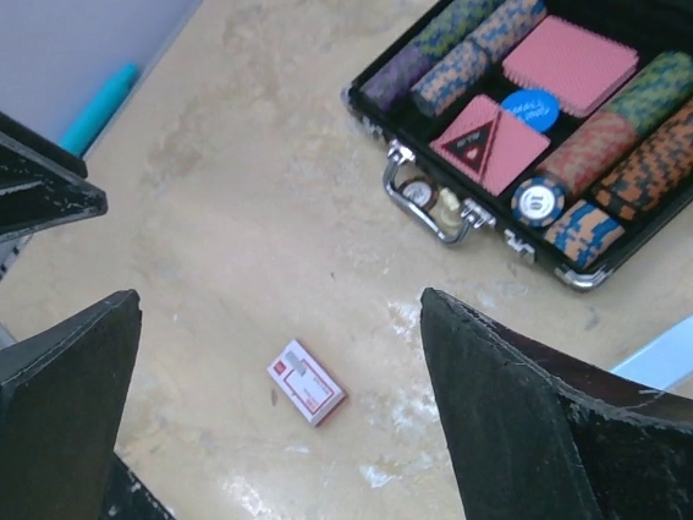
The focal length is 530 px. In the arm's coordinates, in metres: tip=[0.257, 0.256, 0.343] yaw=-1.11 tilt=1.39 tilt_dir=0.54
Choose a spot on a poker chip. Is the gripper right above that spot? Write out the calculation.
Poker chip: pixel (539, 198)
Going straight down, the gripper lands at: (455, 479)
Gap right in the image ≈ 0.109 m
Gap up in the image ≈ 0.196 m
Image right, in the arm's axes = (cos(yaw), sin(yaw)) = (cos(-1.11), sin(-1.11)) = (0.445, -0.896)
Image up, in the arm's axes = (-sin(yaw), cos(yaw)) = (0.896, 0.445)
Move = gap right × image right + gap up × image up = 0.109 × (0.445, -0.896) + 0.196 × (0.896, 0.445) = (0.224, -0.010) m
New position = tip + move = (0.257, 0.256) + (0.224, -0.010) = (0.481, 0.246) m
Length of the move = √(0.224² + (-0.010)²) = 0.224 m
Lined up (within 0.02 m)? 0.224 ≥ 0.02, so no
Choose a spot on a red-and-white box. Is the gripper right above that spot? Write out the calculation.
Red-and-white box: pixel (298, 373)
Going straight down, the gripper lands at: (455, 479)
Gap right in the image ≈ -0.118 m
Gap up in the image ≈ 0.092 m
Image right, in the arm's axes = (cos(yaw), sin(yaw)) = (cos(-1.11), sin(-1.11)) = (0.445, -0.896)
Image up, in the arm's axes = (-sin(yaw), cos(yaw)) = (0.896, 0.445)
Move = gap right × image right + gap up × image up = -0.118 × (0.445, -0.896) + 0.092 × (0.896, 0.445) = (0.030, 0.147) m
New position = tip + move = (0.257, 0.256) + (0.030, 0.147) = (0.287, 0.403) m
Length of the move = √(0.030² + 0.147²) = 0.150 m
Lined up (within 0.02 m)? 0.150 ≥ 0.02, so no
